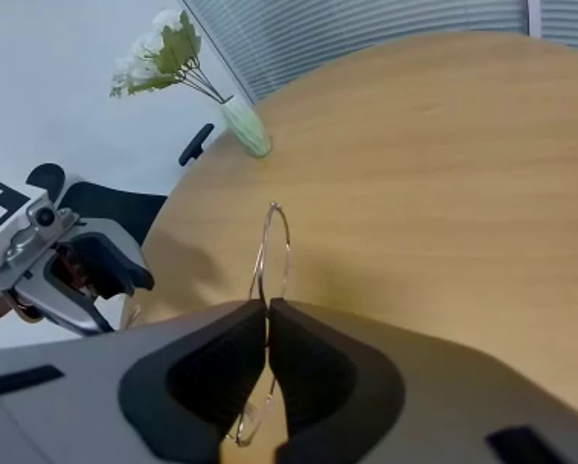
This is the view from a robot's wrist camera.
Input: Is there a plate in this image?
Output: No
